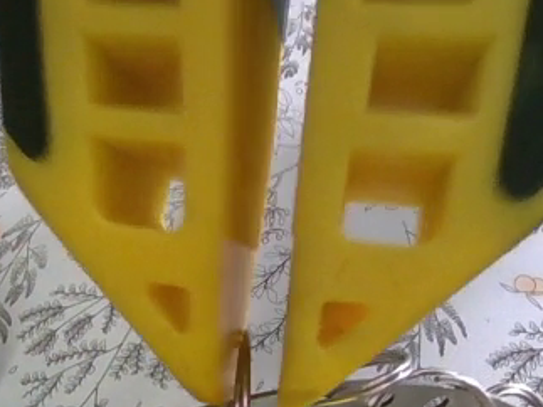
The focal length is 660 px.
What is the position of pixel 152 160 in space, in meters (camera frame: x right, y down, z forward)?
(-0.014, -0.005, 0.075)

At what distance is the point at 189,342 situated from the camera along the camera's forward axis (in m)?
0.074

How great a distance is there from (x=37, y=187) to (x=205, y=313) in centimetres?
2.4

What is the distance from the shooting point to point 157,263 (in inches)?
2.85

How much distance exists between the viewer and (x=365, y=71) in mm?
65

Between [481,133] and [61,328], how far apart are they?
25.7 cm

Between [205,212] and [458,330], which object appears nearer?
[205,212]

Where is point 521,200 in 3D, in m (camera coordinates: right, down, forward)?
(0.024, 0.000, 0.065)

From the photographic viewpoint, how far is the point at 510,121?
0.209 ft

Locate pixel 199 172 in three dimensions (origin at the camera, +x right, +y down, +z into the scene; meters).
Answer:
(-0.008, -0.003, 0.069)

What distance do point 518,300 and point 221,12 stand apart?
0.816 ft

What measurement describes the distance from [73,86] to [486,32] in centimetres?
4.2

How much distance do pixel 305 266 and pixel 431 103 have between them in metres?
0.022

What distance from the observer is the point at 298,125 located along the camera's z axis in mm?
379

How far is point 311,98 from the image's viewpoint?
0.067 metres

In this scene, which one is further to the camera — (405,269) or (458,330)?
(458,330)

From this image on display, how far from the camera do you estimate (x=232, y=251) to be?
78mm

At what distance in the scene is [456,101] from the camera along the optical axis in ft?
0.226

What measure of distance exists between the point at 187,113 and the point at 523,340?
23.5 cm

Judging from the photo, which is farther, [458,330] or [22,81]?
[458,330]

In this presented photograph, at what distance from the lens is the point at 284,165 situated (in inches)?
13.96
